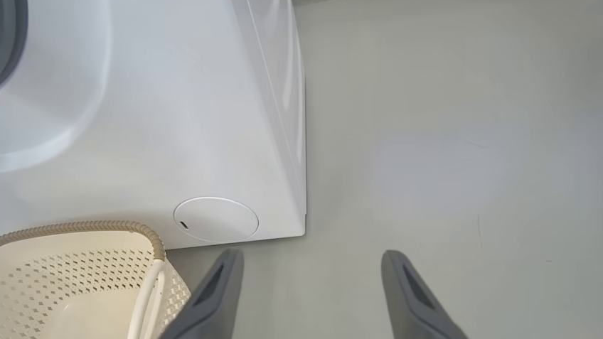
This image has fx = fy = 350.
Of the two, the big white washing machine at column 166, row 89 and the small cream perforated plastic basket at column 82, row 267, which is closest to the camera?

big white washing machine

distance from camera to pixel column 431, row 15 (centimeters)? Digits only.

79.6

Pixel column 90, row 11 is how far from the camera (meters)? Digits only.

0.258

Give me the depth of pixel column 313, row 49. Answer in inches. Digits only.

31.5

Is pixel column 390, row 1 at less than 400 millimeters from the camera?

nope

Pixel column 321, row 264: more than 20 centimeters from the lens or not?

yep

